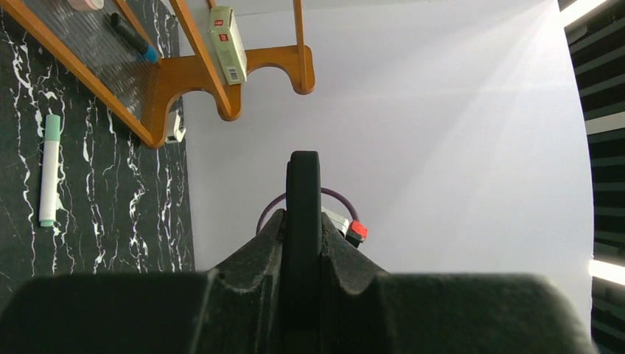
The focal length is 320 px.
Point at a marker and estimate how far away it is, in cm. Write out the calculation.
Location: (53, 119)
Edge pixels: (47, 227), (52, 114)
Size in the image = sqrt((52 - 47)**2 + (227 - 114)**2) = 113 px
True size ~ 12.2 cm
Depth = focal length * true size / size in the image = 320 * 12.2 / 113 = 34.5 cm
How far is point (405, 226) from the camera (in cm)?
77.1
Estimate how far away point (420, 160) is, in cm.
77.4
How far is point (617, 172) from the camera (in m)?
1.905
